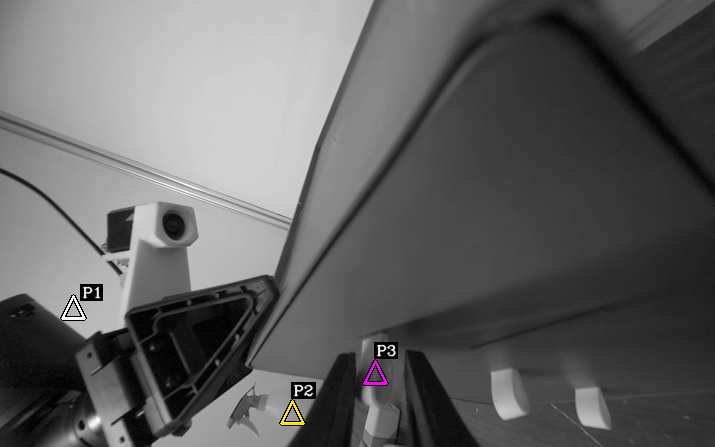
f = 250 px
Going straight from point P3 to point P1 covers eight hundred seventy millimetres.
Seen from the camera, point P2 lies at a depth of five hundred seventy-six millimetres.
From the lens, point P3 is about eighty-six millimetres away.
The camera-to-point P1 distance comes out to five hundred ninety-two millimetres.
